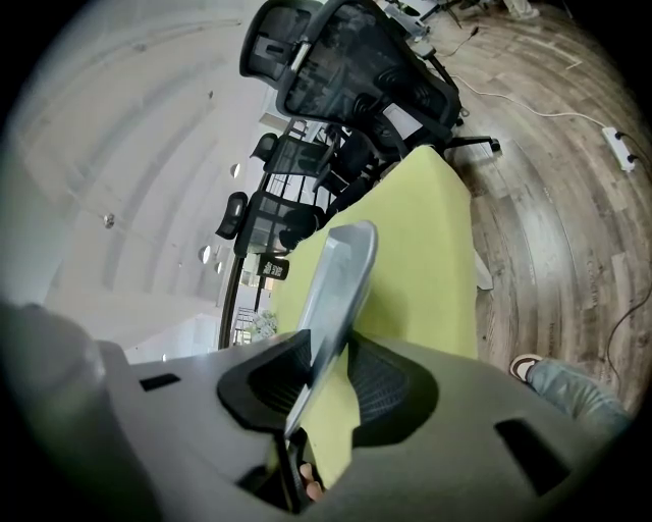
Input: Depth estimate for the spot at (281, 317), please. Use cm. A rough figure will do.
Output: Around 50 cm.
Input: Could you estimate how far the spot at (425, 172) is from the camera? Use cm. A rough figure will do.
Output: Around 14 cm.
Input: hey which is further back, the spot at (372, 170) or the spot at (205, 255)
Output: The spot at (205, 255).
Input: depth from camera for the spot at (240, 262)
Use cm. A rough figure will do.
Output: Around 109 cm.
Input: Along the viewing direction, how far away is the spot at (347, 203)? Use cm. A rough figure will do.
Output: Around 94 cm.
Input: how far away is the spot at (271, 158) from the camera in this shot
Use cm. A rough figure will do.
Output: Around 106 cm.
